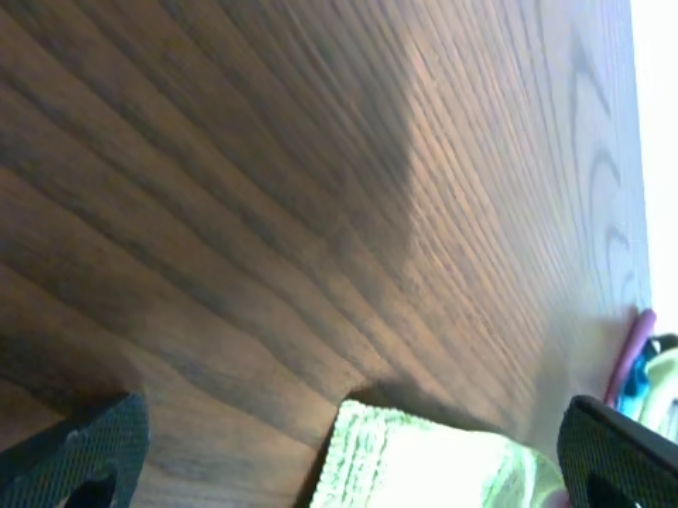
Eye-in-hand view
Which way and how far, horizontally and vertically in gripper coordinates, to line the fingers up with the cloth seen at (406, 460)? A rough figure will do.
right 3 cm / down 9 cm
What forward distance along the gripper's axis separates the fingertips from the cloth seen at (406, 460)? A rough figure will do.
6 cm
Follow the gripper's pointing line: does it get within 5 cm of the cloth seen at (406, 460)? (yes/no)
no
